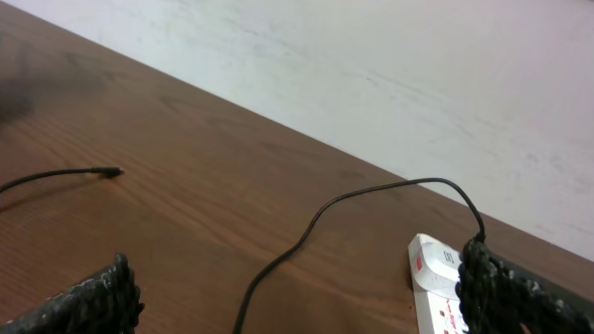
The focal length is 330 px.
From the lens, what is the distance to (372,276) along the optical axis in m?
0.36

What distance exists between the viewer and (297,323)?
11.03 inches

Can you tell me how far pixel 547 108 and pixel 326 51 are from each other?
1.186 ft

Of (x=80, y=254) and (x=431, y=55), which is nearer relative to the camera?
(x=80, y=254)

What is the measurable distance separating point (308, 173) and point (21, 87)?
41.9 centimetres

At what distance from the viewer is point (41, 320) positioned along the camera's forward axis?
0.209 feet

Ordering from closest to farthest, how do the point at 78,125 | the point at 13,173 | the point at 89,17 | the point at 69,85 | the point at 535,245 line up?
the point at 13,173, the point at 78,125, the point at 69,85, the point at 535,245, the point at 89,17

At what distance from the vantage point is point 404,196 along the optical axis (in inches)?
21.75

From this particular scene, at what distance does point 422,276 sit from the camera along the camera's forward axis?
1.106 ft

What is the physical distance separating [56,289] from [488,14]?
0.61m

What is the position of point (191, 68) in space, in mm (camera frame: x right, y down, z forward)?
(-203, -190, 625)

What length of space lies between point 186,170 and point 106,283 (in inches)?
13.24

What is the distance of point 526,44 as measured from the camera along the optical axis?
0.49 metres

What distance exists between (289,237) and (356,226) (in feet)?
0.36

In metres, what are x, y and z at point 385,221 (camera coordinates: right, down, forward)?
(0.125, 0.078, 0.468)

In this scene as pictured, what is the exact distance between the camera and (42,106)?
1.365 ft

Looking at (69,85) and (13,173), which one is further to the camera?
(69,85)

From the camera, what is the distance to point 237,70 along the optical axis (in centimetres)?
60.6

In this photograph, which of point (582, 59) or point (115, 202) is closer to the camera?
point (115, 202)

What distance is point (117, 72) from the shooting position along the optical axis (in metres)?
0.57

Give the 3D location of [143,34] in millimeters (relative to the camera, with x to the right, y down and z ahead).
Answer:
(-295, -255, 618)

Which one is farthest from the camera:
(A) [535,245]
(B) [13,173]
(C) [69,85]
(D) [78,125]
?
(A) [535,245]

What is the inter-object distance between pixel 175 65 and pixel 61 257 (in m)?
0.46
